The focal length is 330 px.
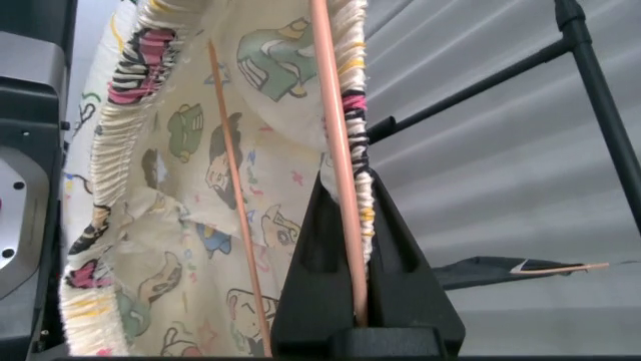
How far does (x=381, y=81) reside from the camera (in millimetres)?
1575

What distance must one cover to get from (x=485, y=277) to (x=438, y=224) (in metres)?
0.788

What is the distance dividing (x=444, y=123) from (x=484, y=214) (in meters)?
0.406

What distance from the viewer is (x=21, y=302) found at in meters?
0.285

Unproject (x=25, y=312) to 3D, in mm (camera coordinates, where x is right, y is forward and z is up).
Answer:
(-260, 285, -115)

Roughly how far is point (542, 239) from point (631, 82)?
493mm

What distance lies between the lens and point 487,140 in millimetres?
1180

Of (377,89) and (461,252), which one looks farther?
(377,89)

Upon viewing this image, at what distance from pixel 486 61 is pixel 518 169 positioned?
439mm

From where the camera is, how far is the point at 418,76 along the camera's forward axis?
1.440 meters

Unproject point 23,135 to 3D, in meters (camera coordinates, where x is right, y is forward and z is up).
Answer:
(-0.295, 0.320, 0.047)

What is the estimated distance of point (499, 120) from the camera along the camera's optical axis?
1.146 meters

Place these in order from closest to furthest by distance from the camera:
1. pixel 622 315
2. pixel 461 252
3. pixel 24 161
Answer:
pixel 24 161
pixel 622 315
pixel 461 252

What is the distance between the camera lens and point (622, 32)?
35.32 inches

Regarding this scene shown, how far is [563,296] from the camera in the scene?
917 millimetres

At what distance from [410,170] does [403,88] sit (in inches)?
14.99

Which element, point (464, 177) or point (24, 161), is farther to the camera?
point (464, 177)

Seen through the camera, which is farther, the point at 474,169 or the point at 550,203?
the point at 474,169

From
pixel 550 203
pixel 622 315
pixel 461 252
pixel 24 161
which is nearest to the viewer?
pixel 24 161

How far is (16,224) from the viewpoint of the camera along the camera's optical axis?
0.287 m

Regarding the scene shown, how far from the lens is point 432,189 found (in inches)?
52.67

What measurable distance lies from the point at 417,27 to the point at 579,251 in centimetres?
109.0

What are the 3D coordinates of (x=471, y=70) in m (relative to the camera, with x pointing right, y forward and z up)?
(0.604, 1.260, 0.439)
